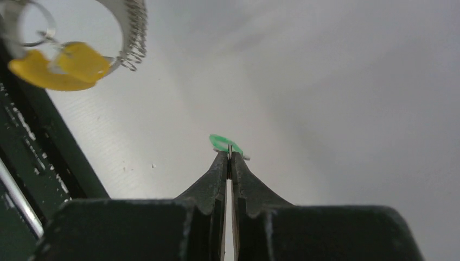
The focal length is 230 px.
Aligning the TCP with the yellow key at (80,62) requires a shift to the left.
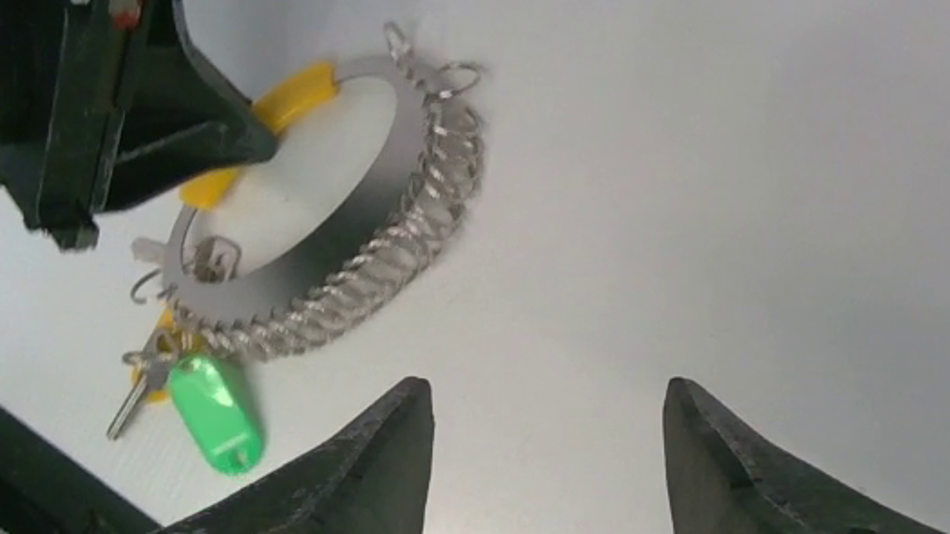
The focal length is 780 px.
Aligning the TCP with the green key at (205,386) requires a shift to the left.
